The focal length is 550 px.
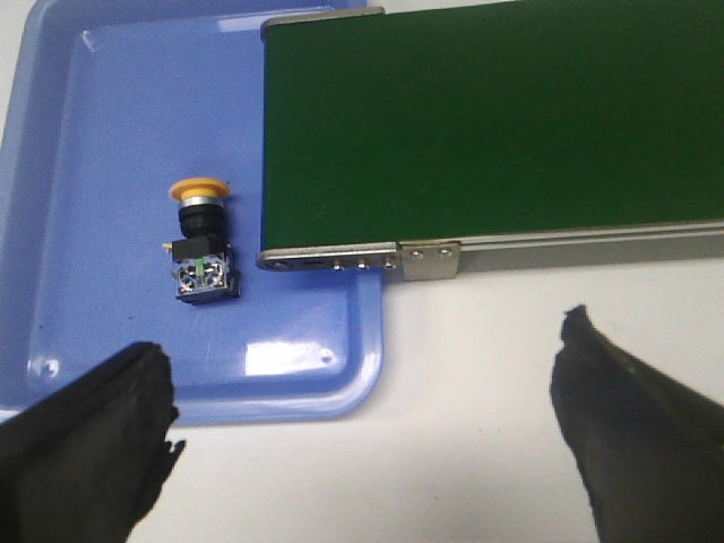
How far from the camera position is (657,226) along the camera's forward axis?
0.291 metres

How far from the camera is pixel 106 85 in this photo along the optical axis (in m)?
0.436

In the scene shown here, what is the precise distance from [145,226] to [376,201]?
181 mm

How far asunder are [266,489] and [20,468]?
296mm

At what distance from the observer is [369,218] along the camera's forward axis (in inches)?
12.12

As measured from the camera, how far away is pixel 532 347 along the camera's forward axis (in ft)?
1.141

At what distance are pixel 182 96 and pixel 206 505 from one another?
0.287 meters

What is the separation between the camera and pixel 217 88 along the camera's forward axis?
42.4 centimetres

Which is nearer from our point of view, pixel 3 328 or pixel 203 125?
pixel 3 328

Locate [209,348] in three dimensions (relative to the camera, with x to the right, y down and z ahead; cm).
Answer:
(-10.0, 6.7, 36.2)

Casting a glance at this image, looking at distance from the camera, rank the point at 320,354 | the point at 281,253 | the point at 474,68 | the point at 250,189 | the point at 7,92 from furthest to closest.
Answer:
the point at 7,92 > the point at 250,189 > the point at 320,354 > the point at 474,68 > the point at 281,253

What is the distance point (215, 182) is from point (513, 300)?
209 millimetres

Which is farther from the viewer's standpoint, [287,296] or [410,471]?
[287,296]

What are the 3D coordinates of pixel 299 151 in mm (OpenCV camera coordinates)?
(-38, -56, 327)

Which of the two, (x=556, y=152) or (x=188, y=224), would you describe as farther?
(x=188, y=224)

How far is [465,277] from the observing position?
1.195ft

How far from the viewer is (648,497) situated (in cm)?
7.9

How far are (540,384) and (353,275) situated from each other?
13.2cm

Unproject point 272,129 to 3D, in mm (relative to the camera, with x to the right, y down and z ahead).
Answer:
(-55, -70, 334)

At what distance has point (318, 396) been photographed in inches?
12.65

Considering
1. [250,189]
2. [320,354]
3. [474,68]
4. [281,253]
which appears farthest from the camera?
[250,189]

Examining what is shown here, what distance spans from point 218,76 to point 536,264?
0.272 metres

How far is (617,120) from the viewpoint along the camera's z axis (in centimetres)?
30.9
